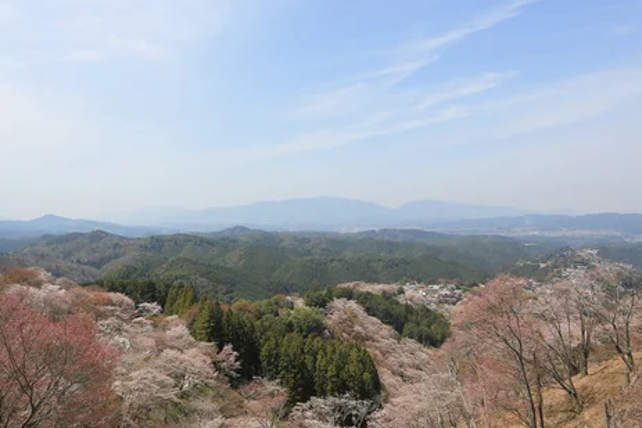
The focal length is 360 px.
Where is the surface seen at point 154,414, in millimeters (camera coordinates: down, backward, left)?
(10218, -18001, 8496)

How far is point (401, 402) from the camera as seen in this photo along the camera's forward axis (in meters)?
27.9

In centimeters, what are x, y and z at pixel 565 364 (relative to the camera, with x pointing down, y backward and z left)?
(738, -1883, -1176)

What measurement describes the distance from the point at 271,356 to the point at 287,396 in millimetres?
4731

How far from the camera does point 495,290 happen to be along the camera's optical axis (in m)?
15.2

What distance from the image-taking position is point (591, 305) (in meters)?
21.1

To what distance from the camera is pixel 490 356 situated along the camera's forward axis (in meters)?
18.8

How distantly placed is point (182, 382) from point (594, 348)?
32193 mm

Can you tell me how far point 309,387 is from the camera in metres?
34.5

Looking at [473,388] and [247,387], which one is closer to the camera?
[473,388]

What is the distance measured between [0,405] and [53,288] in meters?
25.9

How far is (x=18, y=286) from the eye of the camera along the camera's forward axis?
24178 millimetres

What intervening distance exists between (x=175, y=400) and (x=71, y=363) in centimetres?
1182

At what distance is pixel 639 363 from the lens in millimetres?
19710

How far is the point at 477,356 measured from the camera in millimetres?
20335

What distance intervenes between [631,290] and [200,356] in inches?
1012

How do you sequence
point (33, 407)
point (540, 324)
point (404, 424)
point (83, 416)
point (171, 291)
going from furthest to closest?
point (171, 291)
point (404, 424)
point (540, 324)
point (83, 416)
point (33, 407)

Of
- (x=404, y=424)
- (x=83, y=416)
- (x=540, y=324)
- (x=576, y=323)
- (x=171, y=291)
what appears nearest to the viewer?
(x=83, y=416)

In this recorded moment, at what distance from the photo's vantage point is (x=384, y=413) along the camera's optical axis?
27632mm

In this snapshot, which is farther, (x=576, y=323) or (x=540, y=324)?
(x=576, y=323)

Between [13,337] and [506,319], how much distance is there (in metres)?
15.9

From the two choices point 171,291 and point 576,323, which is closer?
point 576,323

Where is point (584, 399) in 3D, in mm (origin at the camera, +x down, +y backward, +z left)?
(8841, -18468, -12385)
